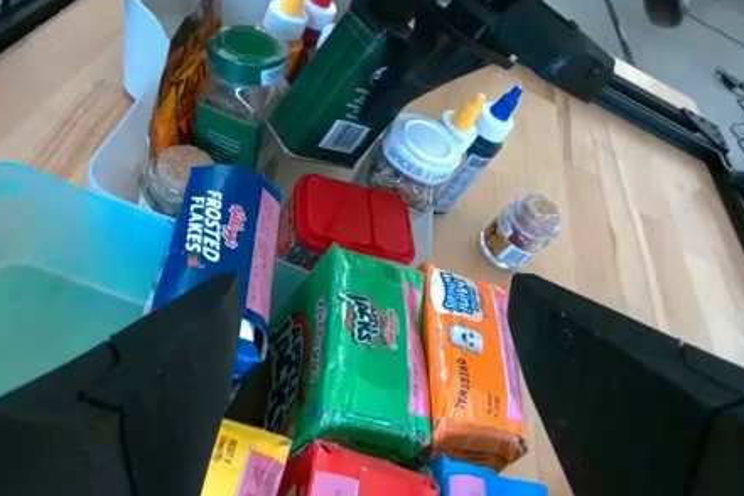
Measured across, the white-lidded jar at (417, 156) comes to 4.1 cm.
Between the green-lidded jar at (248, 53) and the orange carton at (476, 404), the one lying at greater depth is the green-lidded jar.
